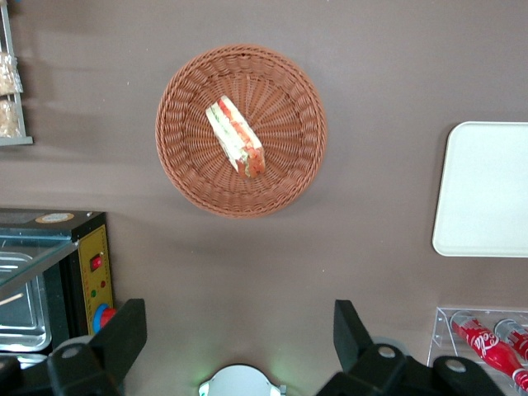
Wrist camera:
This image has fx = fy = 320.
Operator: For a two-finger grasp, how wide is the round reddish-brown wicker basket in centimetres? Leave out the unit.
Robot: 29.2
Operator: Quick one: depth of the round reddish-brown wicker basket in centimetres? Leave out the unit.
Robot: 58.5
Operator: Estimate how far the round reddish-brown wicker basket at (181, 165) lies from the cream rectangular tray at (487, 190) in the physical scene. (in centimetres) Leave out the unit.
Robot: 58.7
